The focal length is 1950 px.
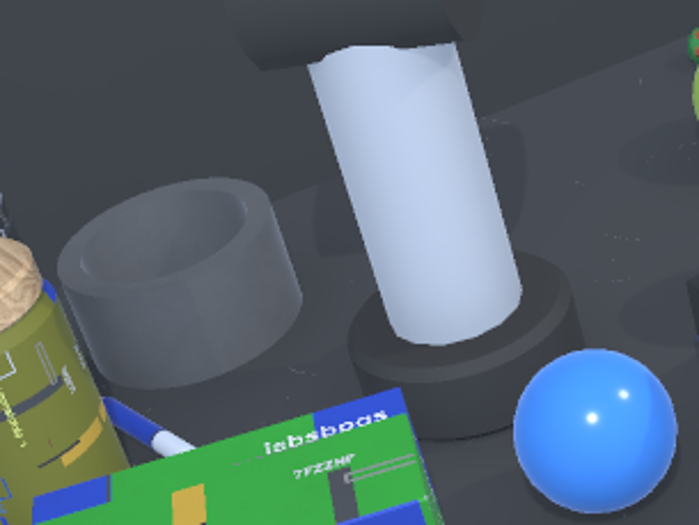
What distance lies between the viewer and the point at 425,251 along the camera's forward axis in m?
0.727

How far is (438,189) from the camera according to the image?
71.6 cm

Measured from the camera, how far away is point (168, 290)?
32.33 inches

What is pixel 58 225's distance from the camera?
1.315 m

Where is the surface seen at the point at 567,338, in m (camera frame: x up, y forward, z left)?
(-0.029, 0.751, -0.084)

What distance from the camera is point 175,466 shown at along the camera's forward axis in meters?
0.648

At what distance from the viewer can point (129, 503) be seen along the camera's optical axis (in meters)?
0.637

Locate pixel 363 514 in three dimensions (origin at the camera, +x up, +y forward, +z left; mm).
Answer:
(-77, 595, -4)

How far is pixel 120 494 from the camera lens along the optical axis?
0.643 metres

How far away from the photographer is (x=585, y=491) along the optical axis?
0.661 m

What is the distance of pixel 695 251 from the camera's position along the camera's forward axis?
0.822m
